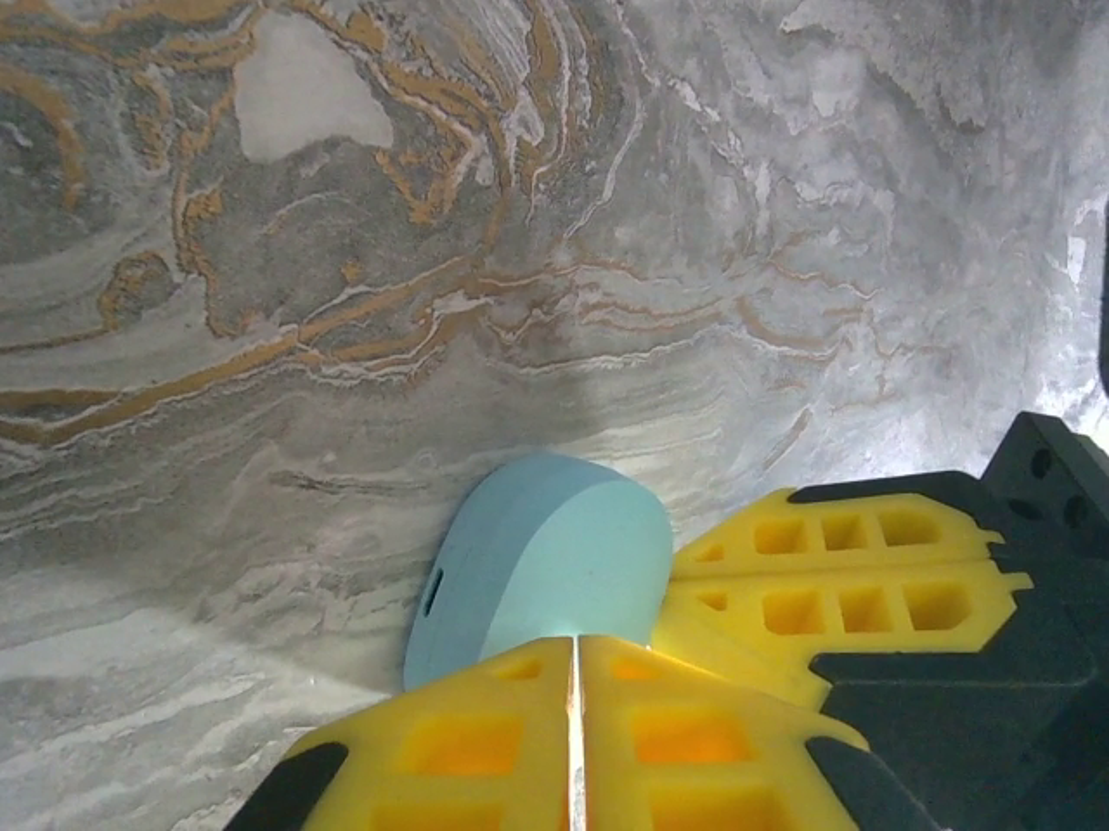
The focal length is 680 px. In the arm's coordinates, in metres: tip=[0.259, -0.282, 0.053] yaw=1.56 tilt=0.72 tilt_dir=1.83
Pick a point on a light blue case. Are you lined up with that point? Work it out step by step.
Light blue case: at (546, 572)
Spot straight below the gripper: (496, 615)
Offset right in the image ≈ 0.007 m
Offset up in the image ≈ 0.006 m
Image right, in the arm's axes = (cos(yaw), sin(yaw)) = (cos(1.56), sin(1.56)) = (0.011, 1.000)
Image up, in the arm's axes = (-sin(yaw), cos(yaw)) = (-1.000, 0.011)
Move = offset right × image right + offset up × image up = 0.007 × (0.011, 1.000) + 0.006 × (-1.000, 0.011) = (-0.006, 0.007) m
Goal = tip + move = (0.259, -0.282) + (-0.006, 0.007) = (0.253, -0.275) m
Length of the move = √((-0.006)² + 0.007²) = 0.009 m
Lined up (within 0.02 m)? 0.009 < 0.02, so yes
